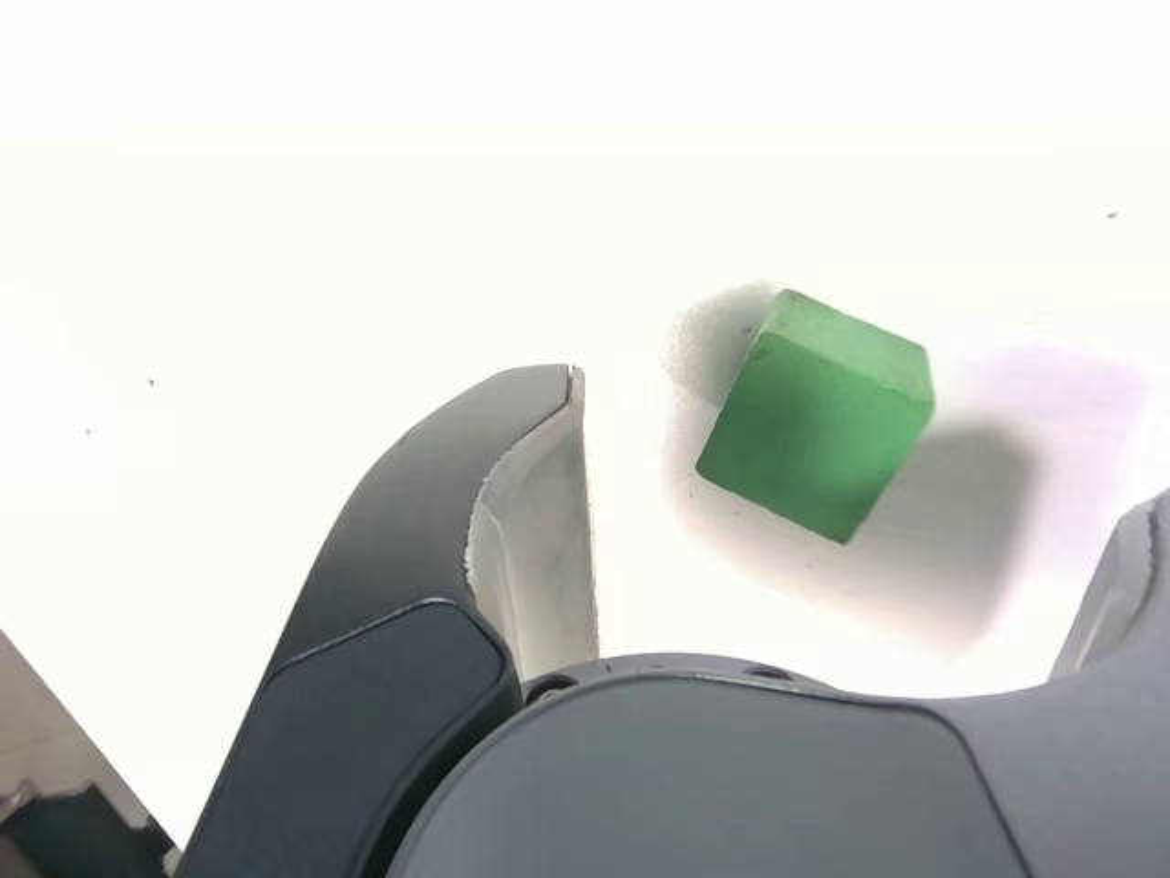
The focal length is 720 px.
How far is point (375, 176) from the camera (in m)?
0.213
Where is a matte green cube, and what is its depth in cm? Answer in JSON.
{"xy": [830, 403], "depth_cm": 15.2}
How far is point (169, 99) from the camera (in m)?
0.229
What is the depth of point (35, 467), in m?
0.344
